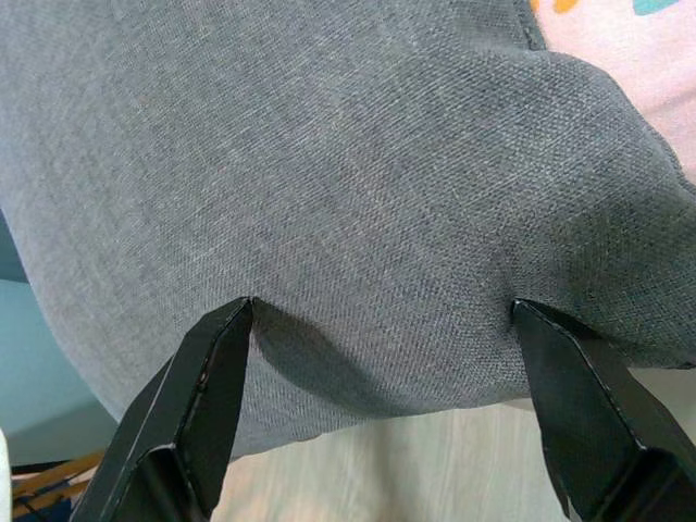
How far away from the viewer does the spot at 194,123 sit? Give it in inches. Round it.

About 4in from the camera.

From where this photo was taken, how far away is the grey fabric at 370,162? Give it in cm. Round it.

The camera is 10cm from the grey fabric at 370,162.

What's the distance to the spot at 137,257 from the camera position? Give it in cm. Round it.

13cm or so.

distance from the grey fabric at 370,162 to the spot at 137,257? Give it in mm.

About 74mm.

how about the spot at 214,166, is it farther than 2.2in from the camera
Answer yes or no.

yes

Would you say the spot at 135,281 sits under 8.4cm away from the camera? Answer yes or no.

no

